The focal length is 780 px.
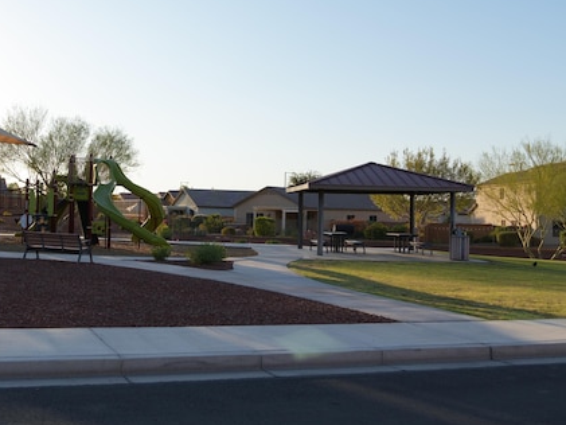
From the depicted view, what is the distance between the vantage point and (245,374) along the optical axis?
8737mm

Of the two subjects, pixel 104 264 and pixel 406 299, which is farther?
pixel 104 264

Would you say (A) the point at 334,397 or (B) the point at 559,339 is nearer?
(A) the point at 334,397

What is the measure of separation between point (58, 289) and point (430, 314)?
6.54 metres

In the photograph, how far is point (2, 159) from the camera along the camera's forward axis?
155ft

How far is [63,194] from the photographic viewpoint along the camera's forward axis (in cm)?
2616

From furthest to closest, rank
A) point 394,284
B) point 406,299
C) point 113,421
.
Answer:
1. point 394,284
2. point 406,299
3. point 113,421

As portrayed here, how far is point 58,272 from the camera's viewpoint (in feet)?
54.0

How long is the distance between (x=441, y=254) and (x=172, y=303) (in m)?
23.1

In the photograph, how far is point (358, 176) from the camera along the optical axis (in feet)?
102

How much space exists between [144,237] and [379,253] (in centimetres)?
1195

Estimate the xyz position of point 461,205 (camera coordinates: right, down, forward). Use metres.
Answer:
(12.97, -0.55, 57.34)

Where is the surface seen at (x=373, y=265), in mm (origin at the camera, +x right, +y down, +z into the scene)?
(2938, 1734, 25724)

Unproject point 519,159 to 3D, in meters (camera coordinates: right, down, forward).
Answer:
(12.60, -2.84, 42.17)

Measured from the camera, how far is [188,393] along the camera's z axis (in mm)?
7716

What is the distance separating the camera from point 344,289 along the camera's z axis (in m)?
17.1

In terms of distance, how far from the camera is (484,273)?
2409cm

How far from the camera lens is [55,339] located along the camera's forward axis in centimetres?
952

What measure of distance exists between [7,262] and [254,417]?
12.7 metres

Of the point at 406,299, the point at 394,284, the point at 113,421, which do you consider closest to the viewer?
the point at 113,421

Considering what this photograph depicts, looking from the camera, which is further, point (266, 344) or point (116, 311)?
point (116, 311)

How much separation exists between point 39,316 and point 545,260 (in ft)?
97.5

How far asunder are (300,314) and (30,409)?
20.9 ft
